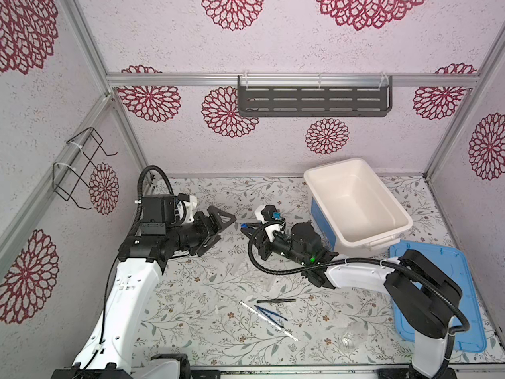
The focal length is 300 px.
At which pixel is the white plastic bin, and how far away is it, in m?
(357, 214), 1.117 m
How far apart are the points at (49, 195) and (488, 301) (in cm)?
127.7
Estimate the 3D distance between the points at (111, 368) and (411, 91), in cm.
108.9
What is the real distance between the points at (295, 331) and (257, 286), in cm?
17.6
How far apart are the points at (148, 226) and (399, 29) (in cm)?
85.9
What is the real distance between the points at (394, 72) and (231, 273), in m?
0.834
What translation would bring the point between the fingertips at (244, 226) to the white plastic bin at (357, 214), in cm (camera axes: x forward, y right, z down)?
29.5, 39.5, -2.1
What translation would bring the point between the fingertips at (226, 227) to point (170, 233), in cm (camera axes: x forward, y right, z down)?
-14.7, -9.5, 0.2
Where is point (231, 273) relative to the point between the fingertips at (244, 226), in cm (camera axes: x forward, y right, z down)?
13.7, -5.6, 16.4
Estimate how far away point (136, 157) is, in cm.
117.2
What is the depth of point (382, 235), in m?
0.850
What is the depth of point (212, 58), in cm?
91.5
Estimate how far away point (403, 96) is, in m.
1.023
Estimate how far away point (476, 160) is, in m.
1.015
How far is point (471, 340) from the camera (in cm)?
82.3
